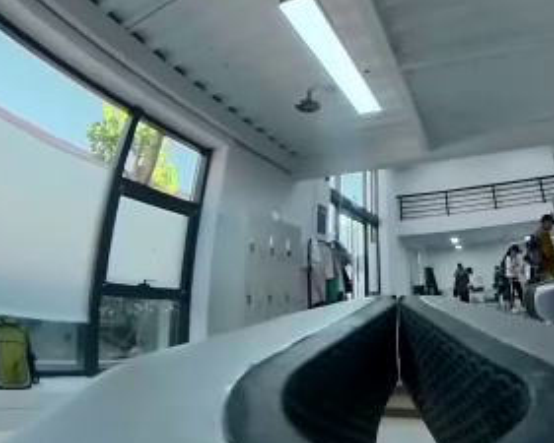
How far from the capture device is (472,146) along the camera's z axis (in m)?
2.845

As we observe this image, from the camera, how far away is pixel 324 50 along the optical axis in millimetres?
1595

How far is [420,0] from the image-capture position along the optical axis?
138.8cm

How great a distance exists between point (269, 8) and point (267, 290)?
95.01 inches

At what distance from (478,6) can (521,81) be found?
3.498 ft

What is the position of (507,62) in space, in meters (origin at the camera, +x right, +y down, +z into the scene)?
(1.780, -1.261, 1.655)

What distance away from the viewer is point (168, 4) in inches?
72.31

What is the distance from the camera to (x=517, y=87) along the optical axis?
1906 mm

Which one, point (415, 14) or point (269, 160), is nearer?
point (415, 14)

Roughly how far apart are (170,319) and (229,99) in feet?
7.306

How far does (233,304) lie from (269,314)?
376 mm

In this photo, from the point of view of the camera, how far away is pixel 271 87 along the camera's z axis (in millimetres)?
2642

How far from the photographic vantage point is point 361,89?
1913mm

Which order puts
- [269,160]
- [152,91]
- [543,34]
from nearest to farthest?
1. [543,34]
2. [152,91]
3. [269,160]

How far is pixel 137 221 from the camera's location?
2.803 m

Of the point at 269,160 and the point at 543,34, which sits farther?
the point at 269,160

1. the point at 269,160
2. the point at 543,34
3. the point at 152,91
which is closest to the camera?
the point at 543,34

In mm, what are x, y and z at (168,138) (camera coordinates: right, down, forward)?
(-1131, -791, 3101)

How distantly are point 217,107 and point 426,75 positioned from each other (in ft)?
6.850

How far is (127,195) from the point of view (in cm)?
270.2

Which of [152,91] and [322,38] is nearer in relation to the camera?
[322,38]

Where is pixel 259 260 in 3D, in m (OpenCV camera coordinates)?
(-0.169, 0.369, 2.968)

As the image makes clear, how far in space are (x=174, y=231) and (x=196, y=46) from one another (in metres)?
1.721
